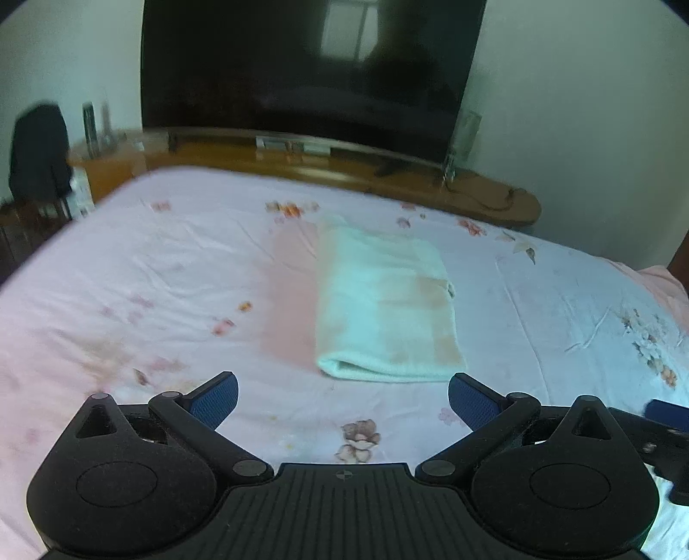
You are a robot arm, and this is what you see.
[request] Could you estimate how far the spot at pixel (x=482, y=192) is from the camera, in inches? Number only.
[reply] 42.9
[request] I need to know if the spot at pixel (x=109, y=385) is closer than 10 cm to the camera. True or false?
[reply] false
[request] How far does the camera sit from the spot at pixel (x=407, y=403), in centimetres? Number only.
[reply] 31.7
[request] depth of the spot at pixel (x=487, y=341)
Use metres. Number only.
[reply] 0.403
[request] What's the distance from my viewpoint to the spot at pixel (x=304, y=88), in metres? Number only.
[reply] 0.886
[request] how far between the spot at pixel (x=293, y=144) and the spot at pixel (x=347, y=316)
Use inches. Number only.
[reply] 35.6
